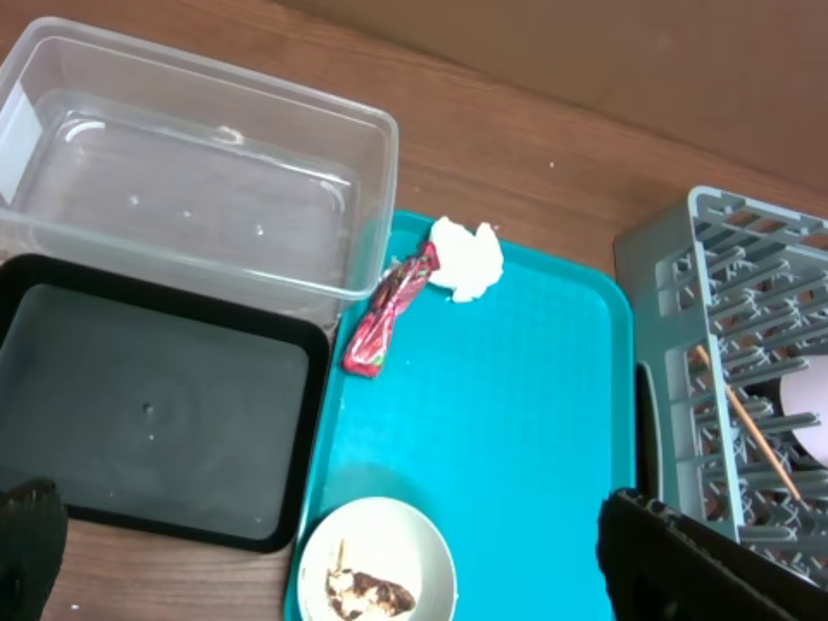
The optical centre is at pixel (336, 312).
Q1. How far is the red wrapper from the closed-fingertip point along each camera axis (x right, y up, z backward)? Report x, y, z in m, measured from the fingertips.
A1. [0.065, 0.059, -0.416]

